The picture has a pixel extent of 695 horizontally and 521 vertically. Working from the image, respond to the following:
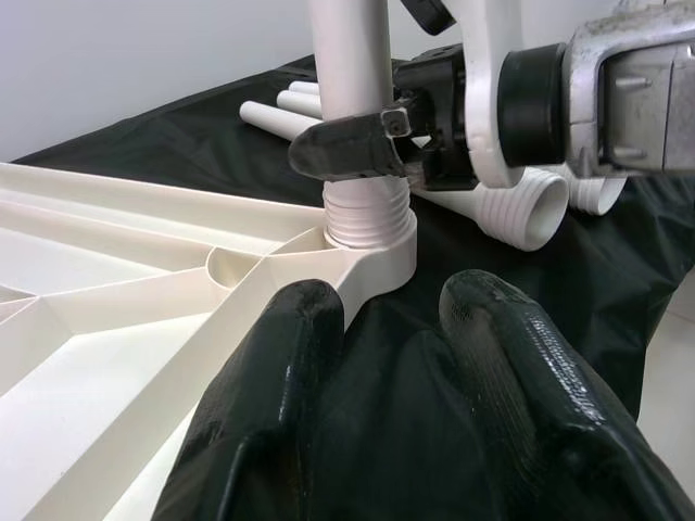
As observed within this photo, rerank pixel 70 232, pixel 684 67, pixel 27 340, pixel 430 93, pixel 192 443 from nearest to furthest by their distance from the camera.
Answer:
pixel 192 443 → pixel 684 67 → pixel 430 93 → pixel 27 340 → pixel 70 232

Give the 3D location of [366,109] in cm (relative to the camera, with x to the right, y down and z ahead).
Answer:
(0.6, -7.5, 20.6)

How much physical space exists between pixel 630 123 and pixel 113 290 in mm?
255

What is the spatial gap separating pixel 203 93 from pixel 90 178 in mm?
323

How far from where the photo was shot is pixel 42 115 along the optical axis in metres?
0.516

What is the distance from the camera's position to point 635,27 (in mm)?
134

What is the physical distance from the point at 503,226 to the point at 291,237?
134 millimetres

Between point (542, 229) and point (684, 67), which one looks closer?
point (684, 67)

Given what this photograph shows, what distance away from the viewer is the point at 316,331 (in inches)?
3.03

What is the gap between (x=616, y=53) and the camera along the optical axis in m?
0.137

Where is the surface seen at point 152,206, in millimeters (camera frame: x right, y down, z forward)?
(-150, -44, 321)

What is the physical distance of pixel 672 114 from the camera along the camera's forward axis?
0.435ft

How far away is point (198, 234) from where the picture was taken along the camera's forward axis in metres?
0.302

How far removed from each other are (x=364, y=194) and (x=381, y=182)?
0.011 metres

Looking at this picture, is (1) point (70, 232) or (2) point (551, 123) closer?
(2) point (551, 123)

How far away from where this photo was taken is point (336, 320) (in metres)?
0.091

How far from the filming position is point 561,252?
0.283 metres

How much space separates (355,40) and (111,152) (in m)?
0.389

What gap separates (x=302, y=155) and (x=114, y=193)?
0.204m

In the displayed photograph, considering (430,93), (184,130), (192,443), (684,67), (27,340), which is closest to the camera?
(192,443)

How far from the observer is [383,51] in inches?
7.86

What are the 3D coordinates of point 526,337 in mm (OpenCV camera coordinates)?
(27, 11, 67)

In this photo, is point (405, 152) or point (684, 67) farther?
point (405, 152)
